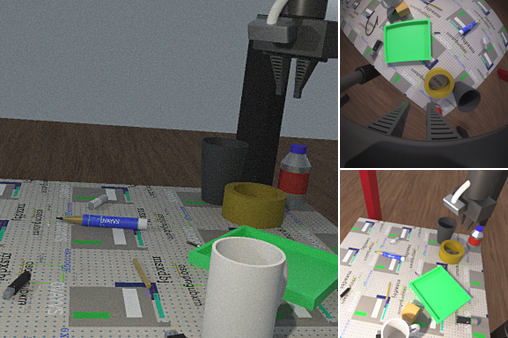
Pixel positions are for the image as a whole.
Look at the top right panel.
Straight-line range from the fingertips to the roll of tape at x=441, y=91: 22 centimeters.
The approach depth from the fingertips to the driver bit at x=434, y=5 is about 21 centimeters.
The fingertips would draw level with the block at x=402, y=9 after a forward move of 17 centimeters.
